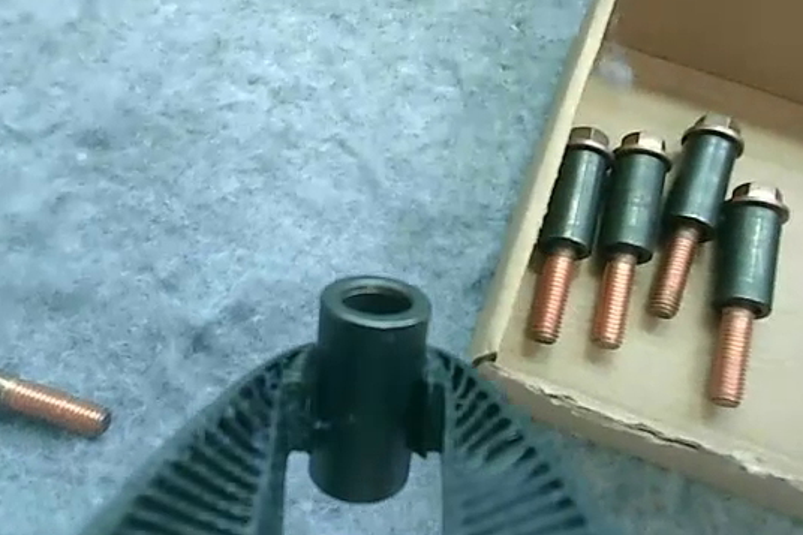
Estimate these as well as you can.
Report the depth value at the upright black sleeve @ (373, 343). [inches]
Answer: 4.4 in.
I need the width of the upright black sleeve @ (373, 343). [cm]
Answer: 1.9 cm.
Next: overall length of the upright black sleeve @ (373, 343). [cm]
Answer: 4.1 cm.
